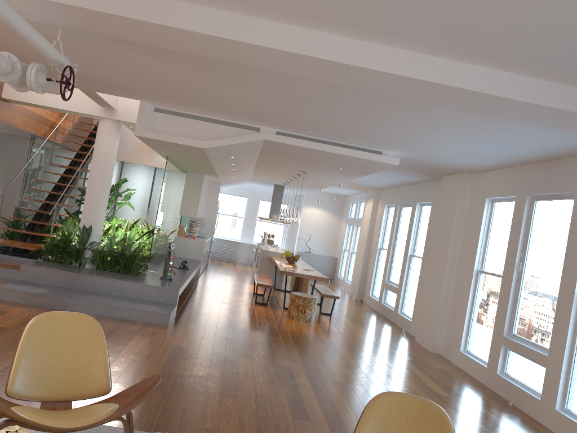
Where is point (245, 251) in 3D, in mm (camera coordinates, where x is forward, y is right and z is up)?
(16290, -1405, -1148)

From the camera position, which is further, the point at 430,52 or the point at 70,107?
the point at 70,107

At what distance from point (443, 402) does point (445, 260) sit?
9.30 ft

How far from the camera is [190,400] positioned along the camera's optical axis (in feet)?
13.0

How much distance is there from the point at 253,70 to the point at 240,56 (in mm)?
567

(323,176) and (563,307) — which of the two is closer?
(563,307)

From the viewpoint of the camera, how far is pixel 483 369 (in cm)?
616

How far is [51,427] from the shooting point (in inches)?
93.3

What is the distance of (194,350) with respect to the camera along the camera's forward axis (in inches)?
211

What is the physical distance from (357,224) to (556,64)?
35.4 feet

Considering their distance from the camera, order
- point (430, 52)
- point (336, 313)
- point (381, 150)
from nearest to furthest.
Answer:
point (430, 52) → point (381, 150) → point (336, 313)

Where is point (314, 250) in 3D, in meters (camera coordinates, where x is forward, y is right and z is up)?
(15.97, 0.84, -1.07)

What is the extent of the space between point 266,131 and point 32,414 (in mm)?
4716

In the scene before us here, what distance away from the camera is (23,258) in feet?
23.4

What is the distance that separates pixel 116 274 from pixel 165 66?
3707 mm

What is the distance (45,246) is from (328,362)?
441 cm

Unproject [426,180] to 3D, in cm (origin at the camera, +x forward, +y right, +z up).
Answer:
(897, 247, 64)

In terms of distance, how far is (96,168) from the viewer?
7.31 meters

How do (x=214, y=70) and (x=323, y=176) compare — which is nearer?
(x=214, y=70)

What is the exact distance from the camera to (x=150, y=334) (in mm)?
5699

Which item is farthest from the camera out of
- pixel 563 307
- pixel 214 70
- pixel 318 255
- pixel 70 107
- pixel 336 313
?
pixel 318 255

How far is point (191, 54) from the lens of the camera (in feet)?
13.1

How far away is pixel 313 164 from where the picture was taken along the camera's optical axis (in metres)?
8.12
